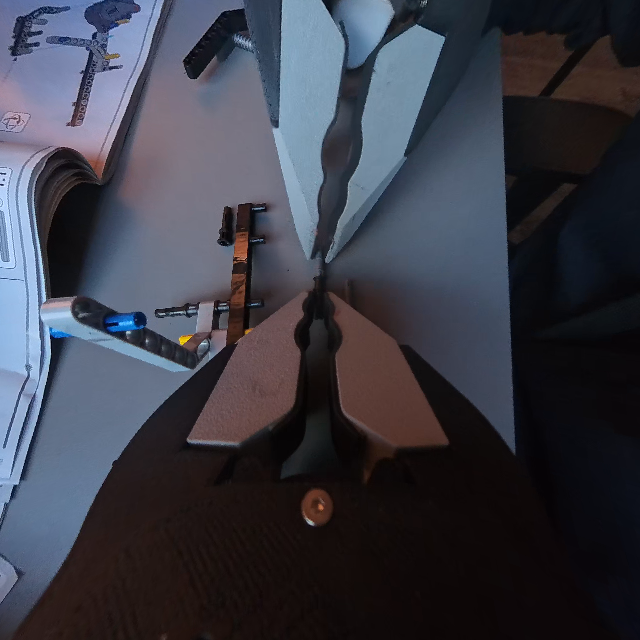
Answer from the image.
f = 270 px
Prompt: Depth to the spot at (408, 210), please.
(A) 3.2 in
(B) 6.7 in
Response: (B)

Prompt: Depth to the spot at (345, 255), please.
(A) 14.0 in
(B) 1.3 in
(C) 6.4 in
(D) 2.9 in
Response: (C)

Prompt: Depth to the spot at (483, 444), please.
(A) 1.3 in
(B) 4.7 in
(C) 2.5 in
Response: (C)

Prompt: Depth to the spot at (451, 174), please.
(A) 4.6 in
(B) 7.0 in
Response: (B)

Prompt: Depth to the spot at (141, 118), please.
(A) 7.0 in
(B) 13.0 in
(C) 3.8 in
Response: (A)

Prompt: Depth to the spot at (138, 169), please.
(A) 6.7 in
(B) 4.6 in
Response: (A)

